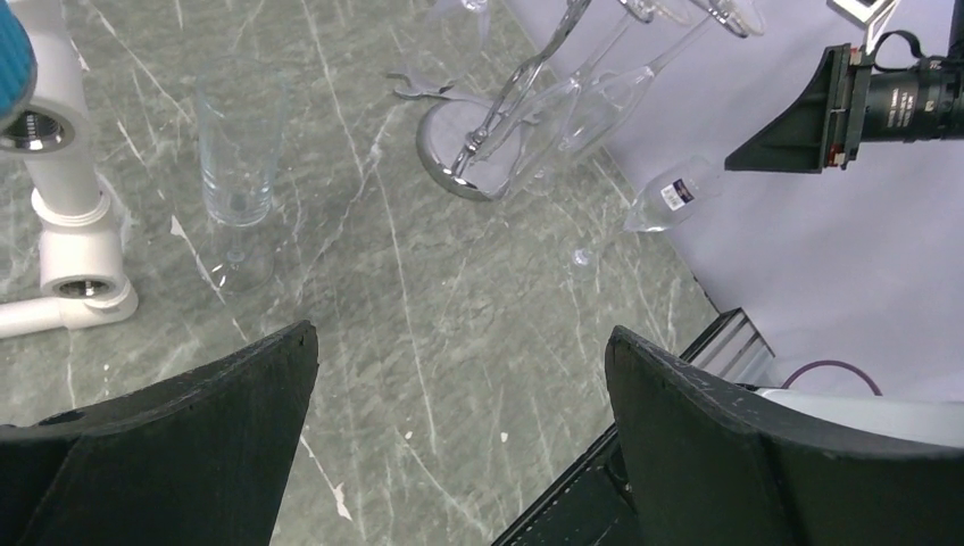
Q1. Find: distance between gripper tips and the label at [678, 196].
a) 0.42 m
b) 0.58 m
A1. a)

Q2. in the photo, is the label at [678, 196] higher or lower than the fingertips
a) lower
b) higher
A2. b)

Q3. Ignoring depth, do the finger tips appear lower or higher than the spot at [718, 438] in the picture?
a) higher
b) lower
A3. a)

